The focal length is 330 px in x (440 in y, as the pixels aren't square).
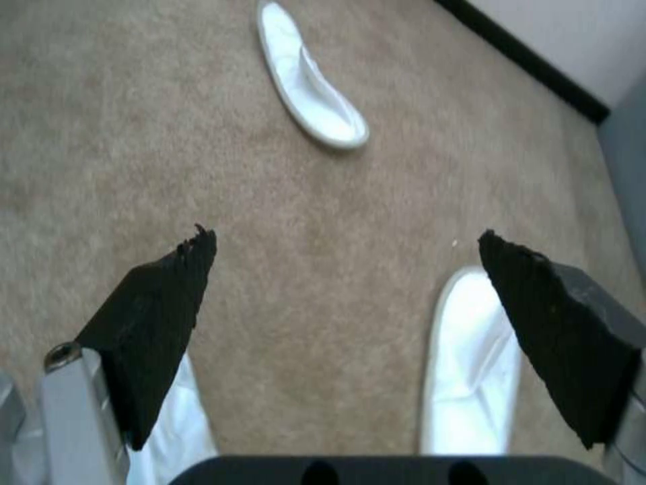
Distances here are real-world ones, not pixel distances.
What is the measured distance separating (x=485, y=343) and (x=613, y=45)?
1004 mm

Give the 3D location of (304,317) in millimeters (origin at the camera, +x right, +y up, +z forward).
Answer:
(-19, -57, 331)

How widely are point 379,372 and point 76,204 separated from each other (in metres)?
0.312

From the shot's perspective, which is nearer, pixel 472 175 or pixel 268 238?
pixel 268 238

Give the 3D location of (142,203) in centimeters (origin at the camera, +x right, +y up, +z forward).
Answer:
(-18.2, 2.9, 32.6)

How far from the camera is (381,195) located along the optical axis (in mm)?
468

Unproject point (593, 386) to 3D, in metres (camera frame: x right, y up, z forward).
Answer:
(0.065, -0.026, 0.078)

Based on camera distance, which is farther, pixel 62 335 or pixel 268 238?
pixel 268 238

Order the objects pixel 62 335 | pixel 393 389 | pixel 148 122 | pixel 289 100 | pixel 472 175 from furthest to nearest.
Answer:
pixel 472 175 → pixel 289 100 → pixel 148 122 → pixel 393 389 → pixel 62 335

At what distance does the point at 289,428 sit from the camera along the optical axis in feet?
0.899

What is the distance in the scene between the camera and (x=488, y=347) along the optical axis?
1.166 ft

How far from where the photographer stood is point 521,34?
100.4 cm

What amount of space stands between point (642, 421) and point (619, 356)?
10 mm

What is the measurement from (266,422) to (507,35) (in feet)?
3.731

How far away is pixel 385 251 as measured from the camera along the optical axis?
415 millimetres

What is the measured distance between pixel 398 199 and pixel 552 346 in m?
0.396

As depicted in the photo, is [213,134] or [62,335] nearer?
[62,335]

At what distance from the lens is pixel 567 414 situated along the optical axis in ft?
0.281

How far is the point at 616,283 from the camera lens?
577mm

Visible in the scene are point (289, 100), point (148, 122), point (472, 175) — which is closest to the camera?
point (148, 122)

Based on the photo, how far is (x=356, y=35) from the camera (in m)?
0.711

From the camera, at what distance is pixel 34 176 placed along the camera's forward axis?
29.8cm

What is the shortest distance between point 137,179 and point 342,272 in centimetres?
23.0
